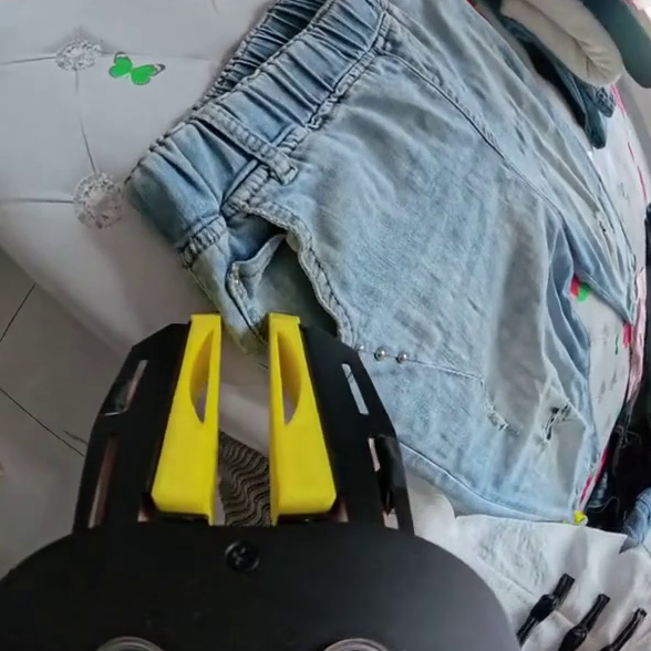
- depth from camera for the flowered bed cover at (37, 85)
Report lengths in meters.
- ~0.094 meters
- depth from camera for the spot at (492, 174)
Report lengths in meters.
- ~0.228 meters
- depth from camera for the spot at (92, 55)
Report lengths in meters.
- ~0.109 meters
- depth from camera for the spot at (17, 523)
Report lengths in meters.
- ~0.489 meters
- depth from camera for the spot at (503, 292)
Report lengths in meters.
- ~0.248 meters
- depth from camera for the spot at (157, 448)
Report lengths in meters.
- ~0.064 meters
